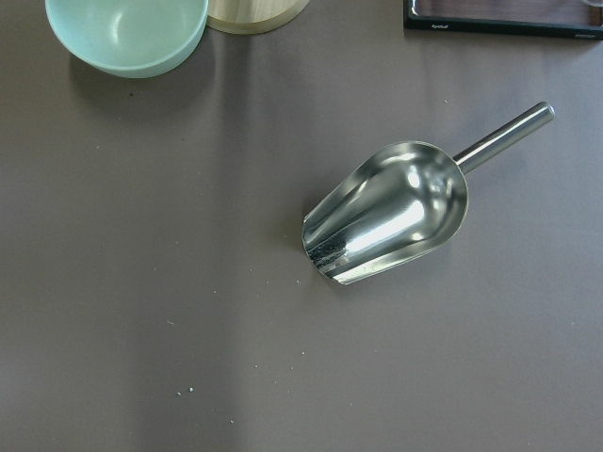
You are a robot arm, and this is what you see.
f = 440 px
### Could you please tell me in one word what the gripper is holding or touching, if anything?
Nothing

### What depth does the camera see pixel (255, 93) at? Roughly is fine.
42 centimetres

### Can you tell how far pixel (335, 283) is from the camera? Roughly is fine.
40 centimetres

### What distance separates pixel (305, 301) from the camera? Roughly is fine.
40 centimetres

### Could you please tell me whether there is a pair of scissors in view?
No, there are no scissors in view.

### Where along the depth axis is the metal scoop at pixel (396, 221), counting from the camera? Roughly is fine.
38 centimetres

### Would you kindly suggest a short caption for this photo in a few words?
Metal scoop on a table

